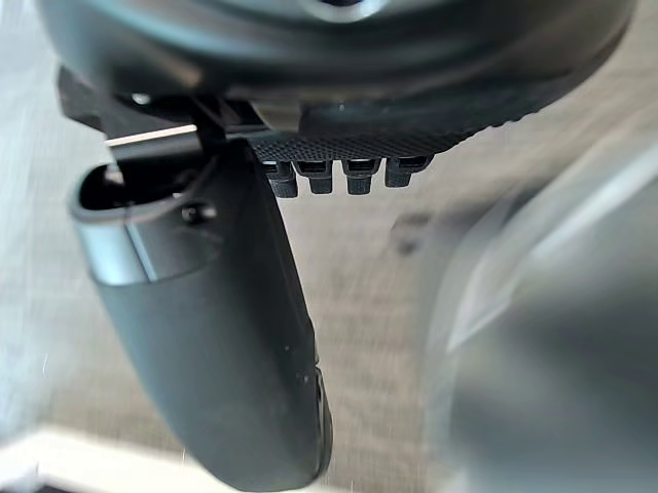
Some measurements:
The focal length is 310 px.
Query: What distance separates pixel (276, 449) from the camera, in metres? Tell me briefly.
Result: Looking through the camera, pixel (276, 449) is about 0.075 metres away.
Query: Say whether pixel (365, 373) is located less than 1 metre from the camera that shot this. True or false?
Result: True.
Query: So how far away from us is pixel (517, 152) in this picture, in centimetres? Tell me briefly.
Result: Pixel (517, 152) has a depth from the camera of 53.4 centimetres.
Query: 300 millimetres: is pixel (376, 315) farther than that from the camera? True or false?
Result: True.
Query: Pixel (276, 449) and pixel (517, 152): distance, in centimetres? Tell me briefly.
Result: The straight-line distance between pixel (276, 449) and pixel (517, 152) is 60.7 centimetres.
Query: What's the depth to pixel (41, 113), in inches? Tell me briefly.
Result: The distance between the lens and pixel (41, 113) is 30.8 inches.
